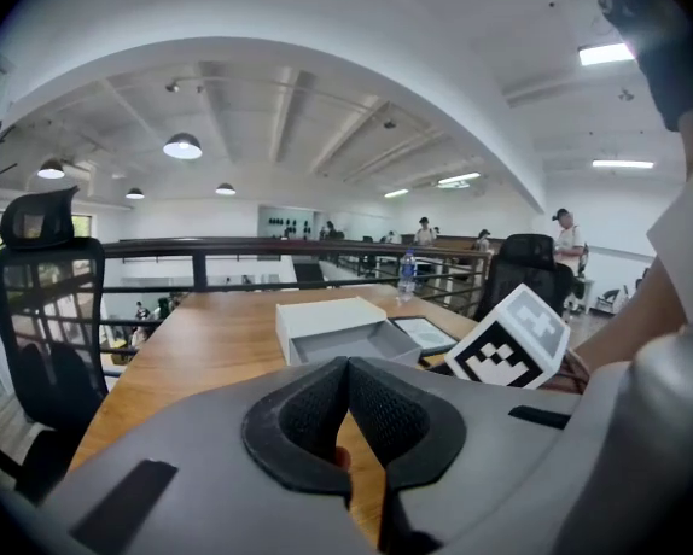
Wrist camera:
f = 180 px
How far is the spot at pixel (487, 366) from where the picture was taken, in centimetres? Roughly is fine. Spell it out. twelve centimetres
Which is closer to where the photo was taken from, the box @ (325, 317) or the spot at pixel (394, 155)? the box @ (325, 317)
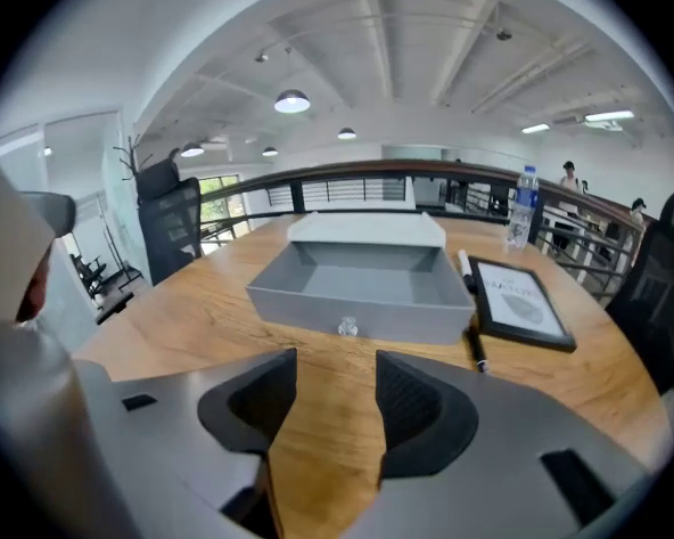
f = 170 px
How far is the spot at pixel (354, 112) from where the picture was taken, in centimetres? Roughly is fine. Spell it out. four hundred forty-six centimetres
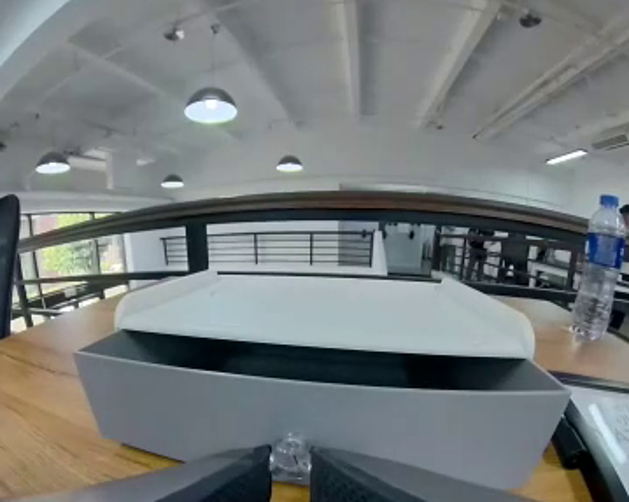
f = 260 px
How far is the spot at pixel (111, 340) from where the picture was taken, in centimetres? Roughly is fine. Spell it out. thirteen centimetres
